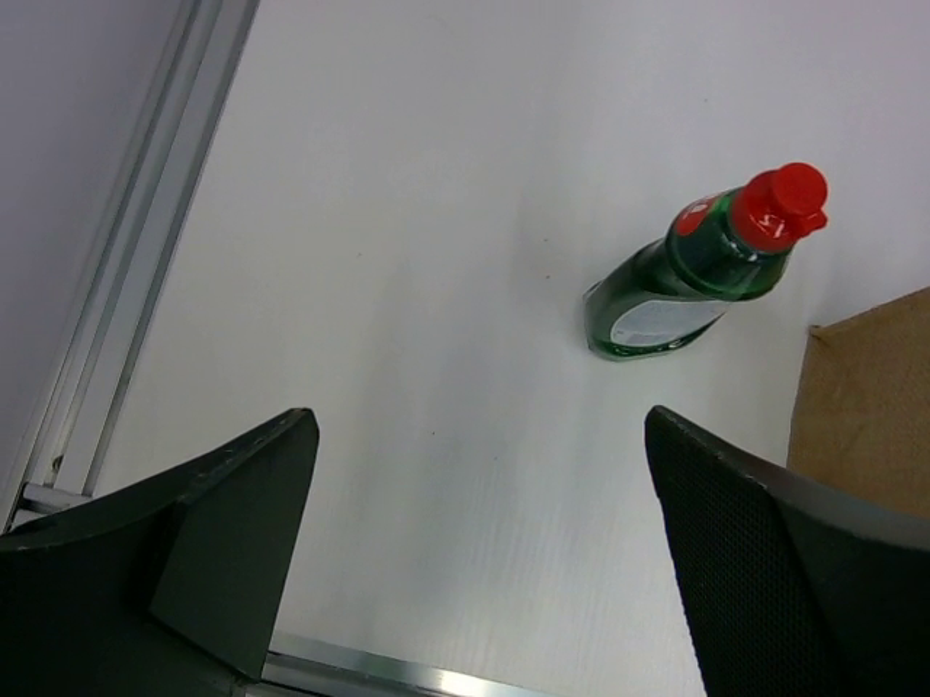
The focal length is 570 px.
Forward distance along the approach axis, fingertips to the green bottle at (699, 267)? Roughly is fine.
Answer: Moving straight along its axis, the tool tip reaches the level of the green bottle at (699, 267) after 11cm.
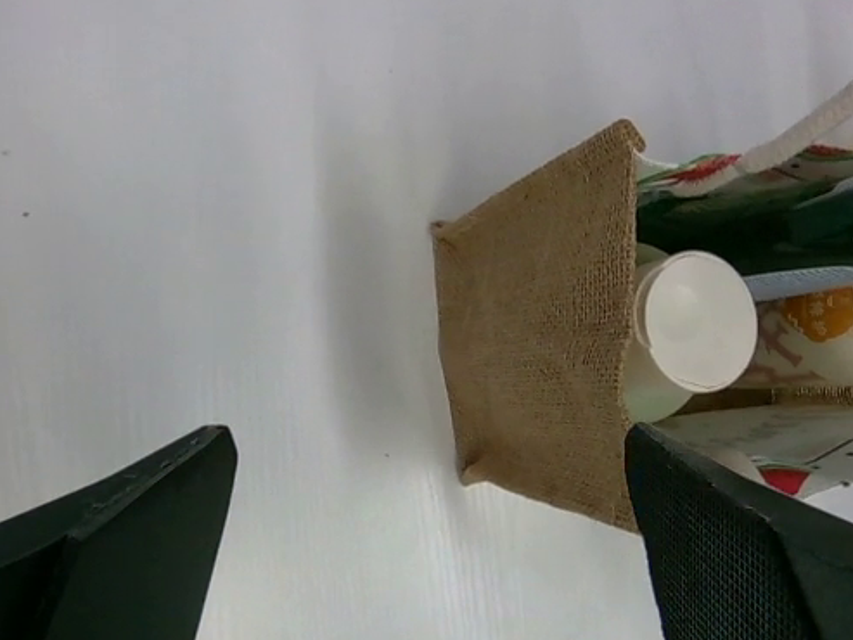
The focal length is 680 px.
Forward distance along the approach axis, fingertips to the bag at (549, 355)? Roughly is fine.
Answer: Moving straight along its axis, the tool tip reaches the level of the bag at (549, 355) after 8cm.
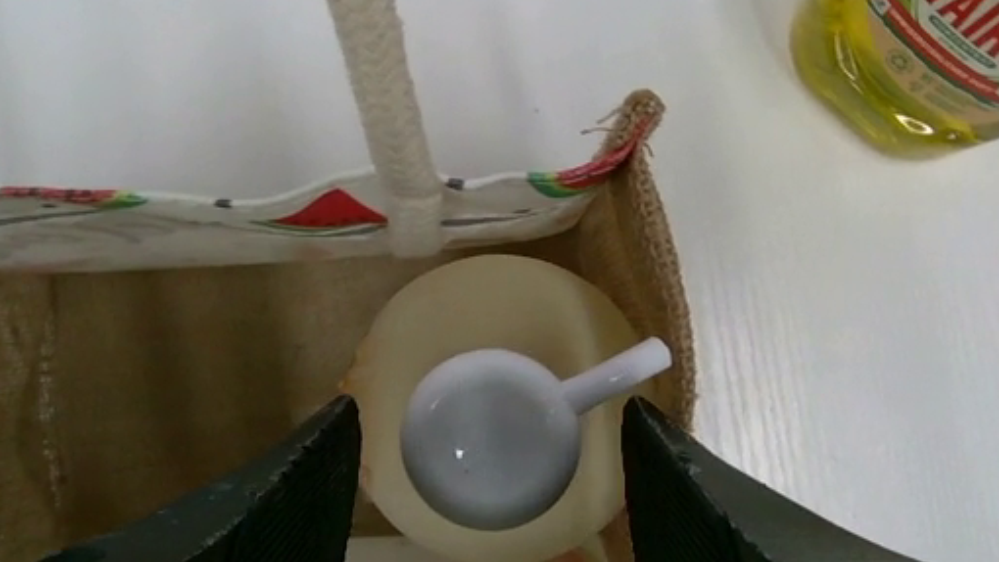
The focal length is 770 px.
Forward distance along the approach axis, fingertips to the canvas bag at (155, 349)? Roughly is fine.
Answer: Moving straight along its axis, the tool tip reaches the level of the canvas bag at (155, 349) after 10cm.
